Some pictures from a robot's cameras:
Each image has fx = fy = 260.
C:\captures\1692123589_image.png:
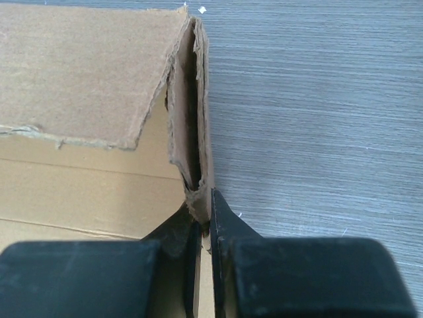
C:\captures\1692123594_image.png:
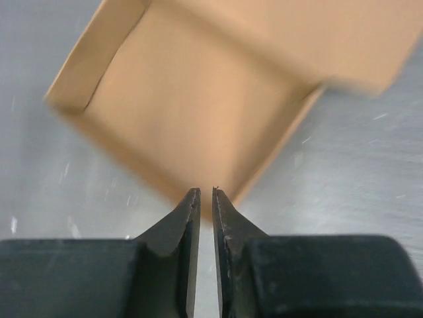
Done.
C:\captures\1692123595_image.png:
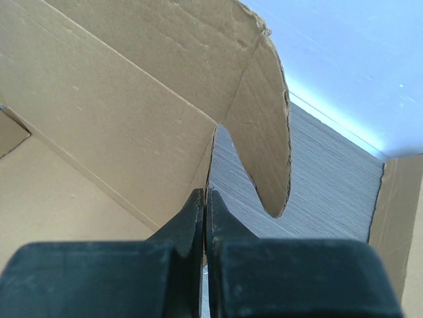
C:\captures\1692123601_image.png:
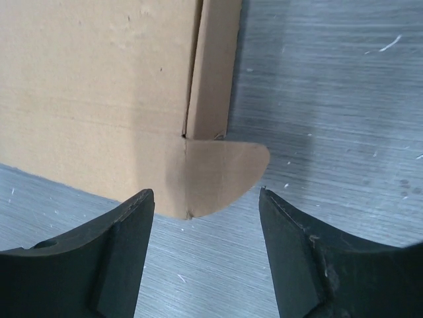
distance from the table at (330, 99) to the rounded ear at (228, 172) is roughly 3.5 inches
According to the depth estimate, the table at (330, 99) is 6.9 inches from the camera.
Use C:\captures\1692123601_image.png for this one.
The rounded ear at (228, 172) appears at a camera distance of 6.3 inches.
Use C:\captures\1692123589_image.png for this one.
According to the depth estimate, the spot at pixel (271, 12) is 10.0 inches from the camera.
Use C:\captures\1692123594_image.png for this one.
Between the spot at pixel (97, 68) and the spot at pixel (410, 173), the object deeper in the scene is the spot at pixel (97, 68).
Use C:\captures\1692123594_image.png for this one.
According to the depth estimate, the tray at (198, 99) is 13.5 inches from the camera.
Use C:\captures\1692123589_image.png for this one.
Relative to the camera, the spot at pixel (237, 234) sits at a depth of 3.3 inches.
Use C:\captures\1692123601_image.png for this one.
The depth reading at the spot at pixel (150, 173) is 6.6 inches.
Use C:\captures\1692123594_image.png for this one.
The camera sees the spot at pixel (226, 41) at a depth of 13.3 inches.
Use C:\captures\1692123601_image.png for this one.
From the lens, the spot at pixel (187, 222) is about 9.3 inches away.
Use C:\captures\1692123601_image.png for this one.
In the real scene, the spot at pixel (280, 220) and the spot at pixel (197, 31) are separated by 4.2 inches, point to point.
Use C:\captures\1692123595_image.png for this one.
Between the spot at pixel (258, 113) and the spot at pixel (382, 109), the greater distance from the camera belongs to the spot at pixel (382, 109).
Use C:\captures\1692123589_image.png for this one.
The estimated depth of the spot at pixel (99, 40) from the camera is 2.9 inches.
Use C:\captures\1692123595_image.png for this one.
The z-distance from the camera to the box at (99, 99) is 7.1 inches.
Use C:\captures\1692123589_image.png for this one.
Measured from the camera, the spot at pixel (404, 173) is 9.0 inches away.
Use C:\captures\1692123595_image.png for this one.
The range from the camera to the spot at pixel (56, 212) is 13.2 inches.
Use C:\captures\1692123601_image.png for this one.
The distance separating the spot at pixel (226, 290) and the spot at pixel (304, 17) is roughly 9.0 inches.
